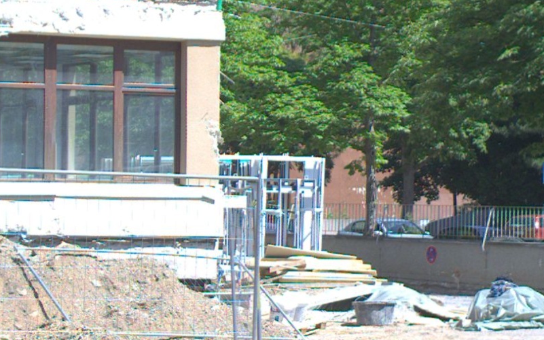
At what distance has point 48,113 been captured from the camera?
159ft

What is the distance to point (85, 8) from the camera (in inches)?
1583

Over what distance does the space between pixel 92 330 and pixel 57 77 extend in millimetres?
13993

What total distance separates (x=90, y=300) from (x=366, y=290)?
14.1 metres

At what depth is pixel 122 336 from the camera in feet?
86.2

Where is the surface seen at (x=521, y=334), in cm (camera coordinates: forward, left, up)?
(3216, -342, -225)

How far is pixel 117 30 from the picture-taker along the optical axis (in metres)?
40.5

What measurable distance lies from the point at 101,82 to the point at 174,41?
5.39 ft

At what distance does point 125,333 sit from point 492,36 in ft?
86.8

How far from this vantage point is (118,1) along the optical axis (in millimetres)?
40622

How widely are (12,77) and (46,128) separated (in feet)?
28.1

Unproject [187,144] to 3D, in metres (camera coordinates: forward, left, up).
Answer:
(41.49, 1.51, 0.45)

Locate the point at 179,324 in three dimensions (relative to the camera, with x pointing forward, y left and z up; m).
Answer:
(28.47, 1.13, -1.88)

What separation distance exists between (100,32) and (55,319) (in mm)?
13326

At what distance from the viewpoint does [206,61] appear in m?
41.6

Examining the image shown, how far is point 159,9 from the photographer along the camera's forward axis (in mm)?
40957

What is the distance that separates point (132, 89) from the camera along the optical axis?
134 feet

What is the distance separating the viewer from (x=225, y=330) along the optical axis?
28.7 metres
